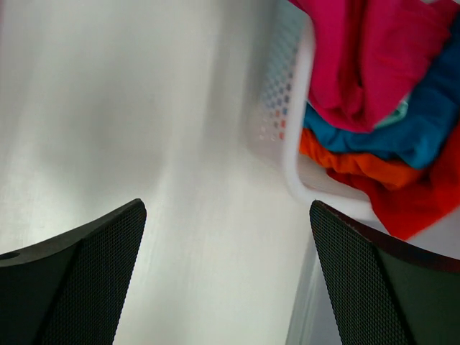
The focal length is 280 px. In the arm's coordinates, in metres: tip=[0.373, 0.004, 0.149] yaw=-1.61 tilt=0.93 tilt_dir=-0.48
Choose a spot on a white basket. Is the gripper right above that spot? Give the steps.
White basket: pixel (277, 120)
Where the gripper would land: (158, 183)
Gap right in the picture ≈ 0.085 m
Gap up in the picture ≈ 0.057 m
Picture right, in the arm's axes = (cos(yaw), sin(yaw)) = (cos(-1.61), sin(-1.61)) = (-0.039, -0.999)
Picture up, in the arm's axes = (-sin(yaw), cos(yaw)) = (0.999, -0.039)
Move = gap right × picture right + gap up × picture up = 0.085 × (-0.039, -0.999) + 0.057 × (0.999, -0.039) = (0.054, -0.087) m
Goal = tip + move = (0.373, 0.004) + (0.054, -0.087) = (0.427, -0.083) m
Length of the move = √(0.054² + (-0.087)²) = 0.102 m
Lined up (within 0.02 m)? 0.102 ≥ 0.02, so no
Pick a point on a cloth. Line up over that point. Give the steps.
Cloth: pixel (377, 46)
Where the gripper would land: (158, 183)
Gap right in the picture ≈ 0.155 m
Gap up in the picture ≈ 0.119 m
Picture right, in the arm's axes = (cos(yaw), sin(yaw)) = (cos(-1.61), sin(-1.61)) = (-0.039, -0.999)
Picture up, in the arm's axes = (-sin(yaw), cos(yaw)) = (0.999, -0.039)
Move = gap right × picture right + gap up × picture up = 0.155 × (-0.039, -0.999) + 0.119 × (0.999, -0.039) = (0.113, -0.159) m
Goal = tip + move = (0.373, 0.004) + (0.113, -0.159) = (0.486, -0.155) m
Length of the move = √(0.113² + (-0.159)²) = 0.195 m
Lined up to begin with (within 0.02 m)? 0.195 ≥ 0.02, so no
